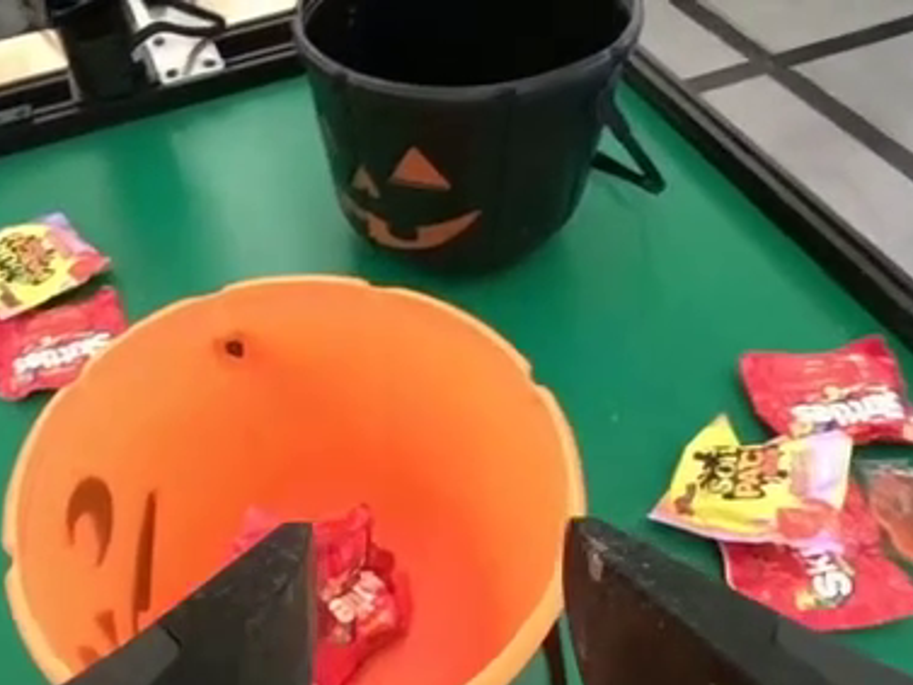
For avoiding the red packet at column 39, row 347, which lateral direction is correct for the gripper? right
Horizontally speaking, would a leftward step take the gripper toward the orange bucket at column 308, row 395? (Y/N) Y
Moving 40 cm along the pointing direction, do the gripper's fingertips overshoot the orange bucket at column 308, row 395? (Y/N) Y
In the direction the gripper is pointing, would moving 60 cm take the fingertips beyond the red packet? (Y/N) Y
